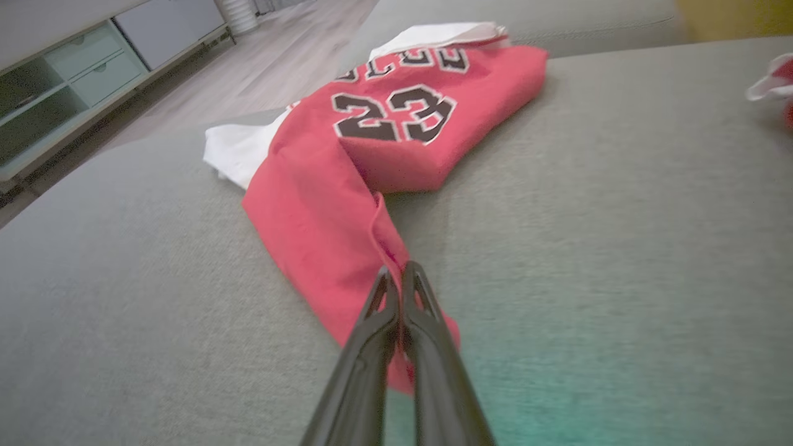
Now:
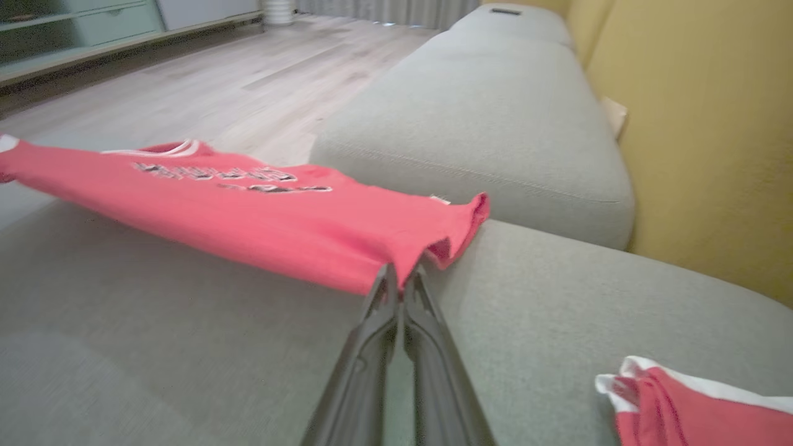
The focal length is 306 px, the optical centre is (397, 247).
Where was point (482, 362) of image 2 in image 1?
[619, 125]
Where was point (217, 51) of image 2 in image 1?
[202, 75]
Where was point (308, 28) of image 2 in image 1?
[275, 23]
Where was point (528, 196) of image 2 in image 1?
[574, 43]
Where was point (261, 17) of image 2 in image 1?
[229, 30]
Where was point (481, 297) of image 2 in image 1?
[584, 91]
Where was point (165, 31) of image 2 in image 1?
[149, 71]
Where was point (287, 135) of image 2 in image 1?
hidden
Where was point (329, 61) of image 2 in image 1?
[307, 44]
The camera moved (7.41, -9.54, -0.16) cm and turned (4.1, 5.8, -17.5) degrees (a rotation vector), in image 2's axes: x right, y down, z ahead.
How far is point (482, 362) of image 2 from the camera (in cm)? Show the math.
Match in image 1: (619, 125)
Lens distortion: small
Without the rotation = (619, 125) rotated by (-4.1, -5.8, 17.5) degrees = (592, 218)
Parallax in y = 218 − 362 = -144 px
Pixels from centre = 218 − 247 = -29 px
Depth = (focal length × move down − pixels from centre × move ahead) / parallax = (306 × (-9.54) − (-29) × (-0.16)) / (-144) = (-2919.24 − 4.64) / (-144) = -2923.88 / (-144) = 20.3 cm
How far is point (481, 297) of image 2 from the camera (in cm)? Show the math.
Match in image 1: (584, 91)
Lens distortion: small
Without the rotation = (584, 91) rotated by (-4.1, -5.8, 17.5) degrees = (571, 178)
Parallax in y = 178 − 297 = -119 px
Pixels from centre = 178 − 247 = -69 px
Depth = (focal length × move down − pixels from centre × move ahead) / parallax = (306 × (-9.54) − (-69) × (-0.16)) / (-119) = (-2919.24 − 11.04) / (-119) = -2930.28 / (-119) = 24.6 cm
